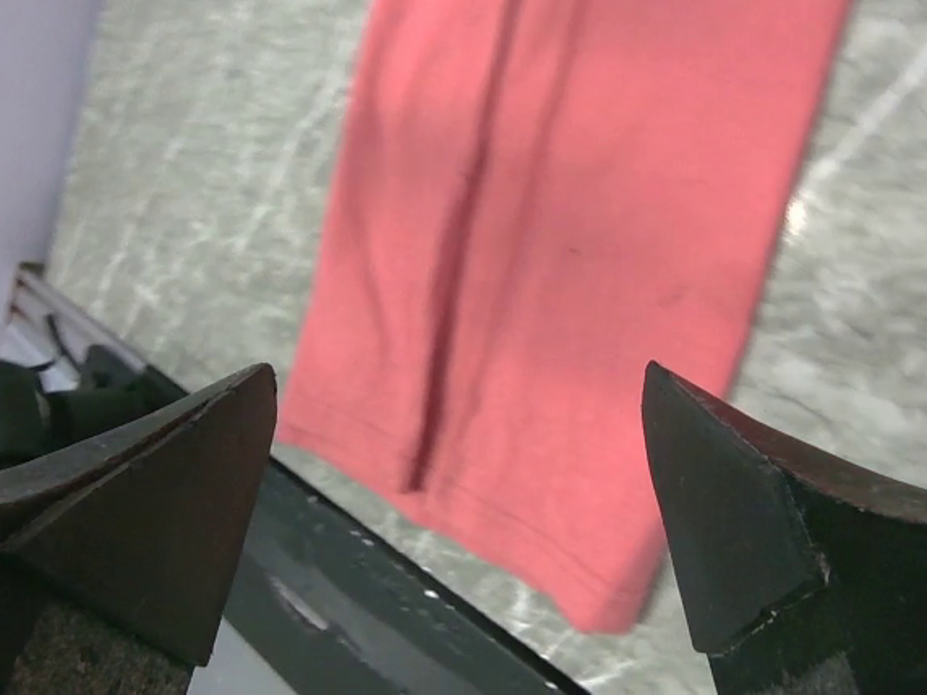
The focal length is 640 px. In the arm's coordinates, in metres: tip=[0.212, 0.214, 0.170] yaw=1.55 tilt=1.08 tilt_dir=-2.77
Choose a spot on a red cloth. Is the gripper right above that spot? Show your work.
Red cloth: pixel (585, 94)
Spot straight below the gripper: (683, 370)
Error right in the picture ≈ -0.045 m
Error up in the picture ≈ 0.135 m
Picture right, in the arm's axes = (cos(yaw), sin(yaw)) = (cos(1.55), sin(1.55)) = (0.021, 1.000)
Picture up, in the arm's axes = (-sin(yaw), cos(yaw)) = (-1.000, 0.021)
Move = error right × picture right + error up × picture up = -0.045 × (0.021, 1.000) + 0.135 × (-1.000, 0.021) = (-0.136, -0.042) m
Goal = tip + move = (0.212, 0.214) + (-0.136, -0.042) = (0.076, 0.172) m
Length of the move = √((-0.136)² + (-0.042)²) = 0.142 m
Lined up (within 0.02 m)? 0.142 ≥ 0.02, so no
